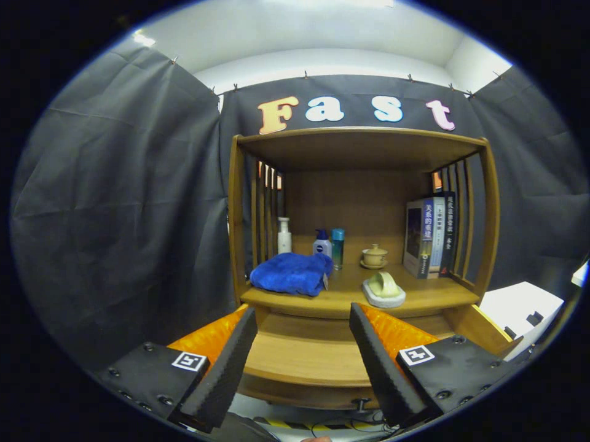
Prompt: what depth is the surface at <369, 137> at
No need to be exact.
Response: roughly 40 centimeters

Prompt: What's the distance to the surface at <185, 113> from the camera position? No need to be exact.
Response: roughly 100 centimeters

Prompt: camera to the surface at <215, 231> distance pls
No need to be exact.
Response: roughly 119 centimeters

Prompt: Looking at this photo, is the surface at <358, 232> farther from the camera than the surface at <179, 106>? Answer yes or no.
Response: no

Prompt: From where the camera is, is the surface at <361, 86> the more distant one compared to the surface at <326, 245>? Answer yes or no.
Response: yes

